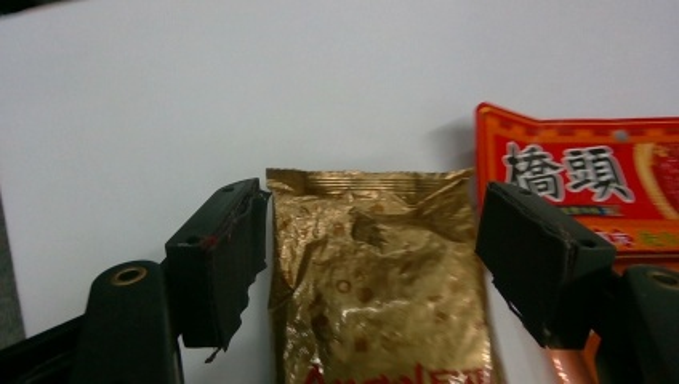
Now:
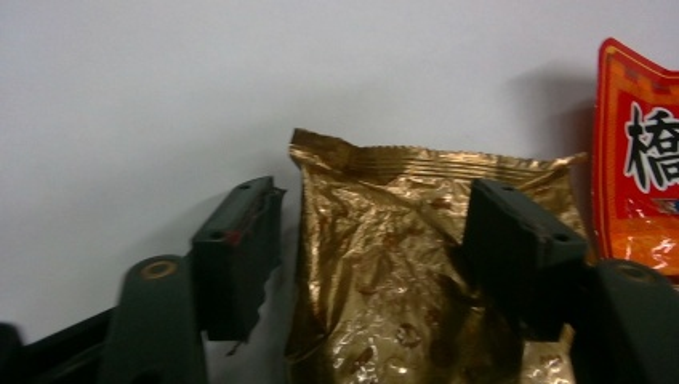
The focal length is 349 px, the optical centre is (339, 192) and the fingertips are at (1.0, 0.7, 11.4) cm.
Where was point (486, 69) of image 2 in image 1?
[413, 125]
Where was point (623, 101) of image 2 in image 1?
[499, 142]
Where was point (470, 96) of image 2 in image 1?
[401, 143]
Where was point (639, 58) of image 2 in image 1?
[512, 113]
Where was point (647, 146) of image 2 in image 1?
[523, 171]
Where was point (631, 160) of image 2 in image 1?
[512, 180]
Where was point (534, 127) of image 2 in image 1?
[448, 161]
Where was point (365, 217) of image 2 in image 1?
[320, 219]
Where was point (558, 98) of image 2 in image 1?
[464, 141]
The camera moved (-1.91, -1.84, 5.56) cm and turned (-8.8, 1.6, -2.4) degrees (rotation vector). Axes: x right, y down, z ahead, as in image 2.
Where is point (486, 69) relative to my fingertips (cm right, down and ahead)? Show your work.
Match in image 1: (413, 125)
Lens distortion: small
With the camera's turn undone = (413, 125) rotated by (8.8, -1.6, 2.4) degrees = (410, 71)
Shift in x = 410 - 486 = -76 px
Pixels from centre = 410 - 339 = 71 px
Depth = (focal length * move right - pixels from centre * move ahead) / shift = (349 * (-1.91) - 71 * 5.56) / (-76) = (-666.59 - 394.76) / (-76) = -1061.35 / (-76) = 14.0 cm
Right of the camera = (x - centre x) * depth / focal length = (486 - 339) * 14.0 / 349 = 5.9 cm
Down from the camera = (y - centre y) * depth / focal length = (69 - 192) * 14.0 / 349 = -4.9 cm
From the fingertips = (right, down, depth) - fingertips = (5.9, -4.9, 14.0) - (1.0, 0.7, 11.4) = (4.9, -5.6, 2.6) cm
Between the fingers? no
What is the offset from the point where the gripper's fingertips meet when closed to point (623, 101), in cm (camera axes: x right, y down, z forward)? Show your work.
Match in image 1: (499, 142)
Lens distortion: small
With the camera's turn undone = (499, 142) rotated by (8.8, -1.6, 2.4) degrees = (495, 93)
Shift in x = 495 - 623 = -128 px
Pixels from centre = 495 - 339 = 156 px
Depth = (focal length * move right - pixels from centre * move ahead) / shift = (349 * (-1.91) - 156 * 5.56) / (-128) = (-666.59 - 867.36) / (-128) = -1533.95 / (-128) = 12.0 cm
Right of the camera: about 9.9 cm
Down from the camera: about -3.2 cm
From the fingertips = (right, down, depth) - fingertips = (9.9, -3.2, 12.0) - (1.0, 0.7, 11.4) = (8.9, -3.9, 0.6) cm
Between the fingers? no
